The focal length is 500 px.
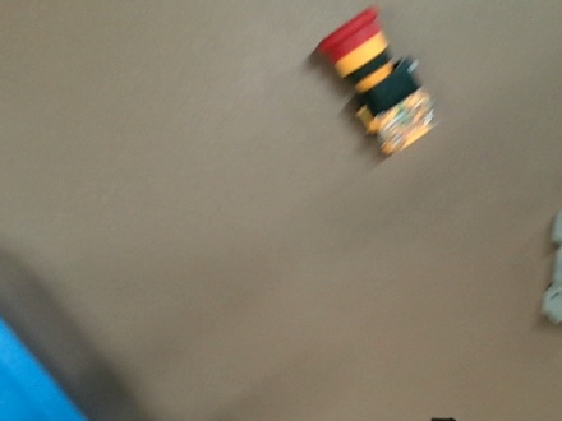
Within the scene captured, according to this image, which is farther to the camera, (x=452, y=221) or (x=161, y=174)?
(x=452, y=221)

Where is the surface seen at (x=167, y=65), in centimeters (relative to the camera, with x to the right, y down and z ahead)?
(-6.4, -8.3, 29.5)

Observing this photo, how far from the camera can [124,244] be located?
0.979 ft

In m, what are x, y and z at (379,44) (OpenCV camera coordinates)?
(0.056, -0.093, 0.282)

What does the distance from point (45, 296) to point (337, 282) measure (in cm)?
17.5

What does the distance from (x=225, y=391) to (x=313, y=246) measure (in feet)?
0.35

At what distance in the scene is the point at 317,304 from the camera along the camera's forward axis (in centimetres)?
31.5

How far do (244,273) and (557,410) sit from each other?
0.26m

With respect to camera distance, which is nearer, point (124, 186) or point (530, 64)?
point (124, 186)

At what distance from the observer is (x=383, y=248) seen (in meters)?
0.32

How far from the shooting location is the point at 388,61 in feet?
0.94

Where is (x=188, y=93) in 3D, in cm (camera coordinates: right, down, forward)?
(-5.3, -6.7, 29.8)

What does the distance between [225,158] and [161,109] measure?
0.149ft

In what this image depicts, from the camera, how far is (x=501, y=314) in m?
0.33

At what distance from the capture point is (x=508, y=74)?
12.65 inches

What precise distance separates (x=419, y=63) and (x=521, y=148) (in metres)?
0.09

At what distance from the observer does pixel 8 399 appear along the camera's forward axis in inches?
11.46

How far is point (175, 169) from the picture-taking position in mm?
299

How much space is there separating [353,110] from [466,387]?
207 millimetres

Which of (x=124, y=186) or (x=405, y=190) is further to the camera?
(x=405, y=190)

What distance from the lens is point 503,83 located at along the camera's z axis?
32.1 centimetres
